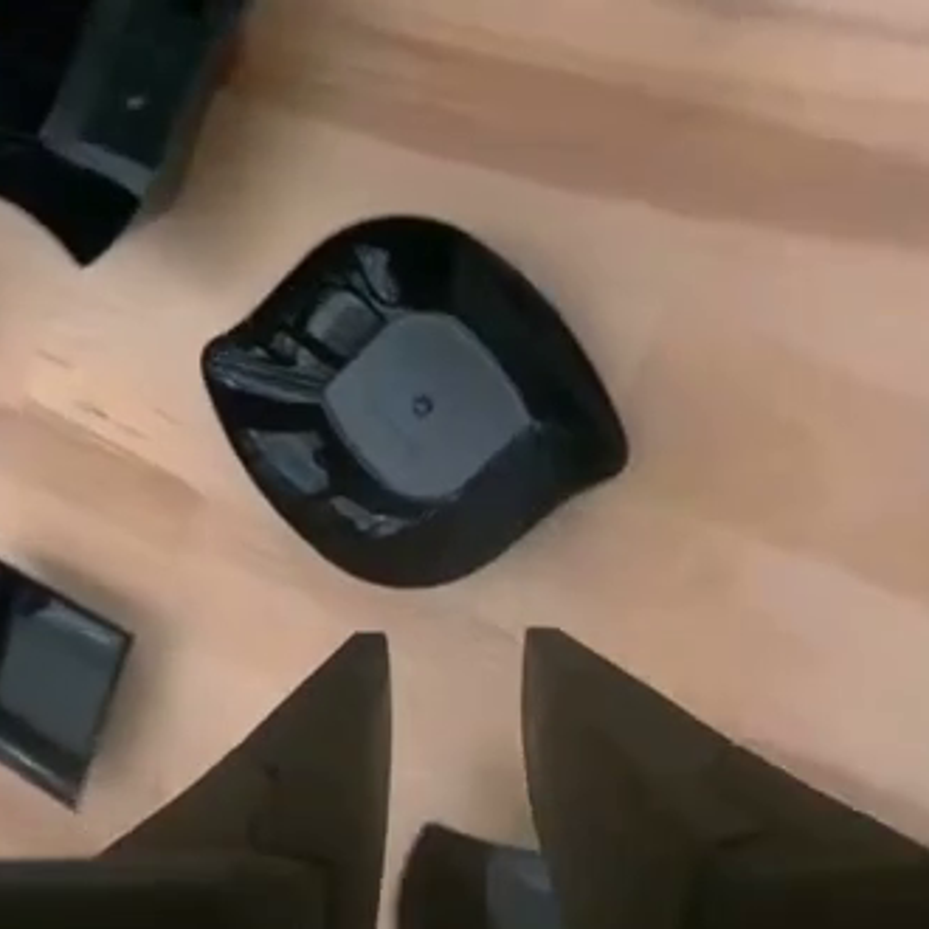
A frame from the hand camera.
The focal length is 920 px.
Distance from the fingertips to the glossy black mini plate at pixel (38, 651): 8.7 inches.
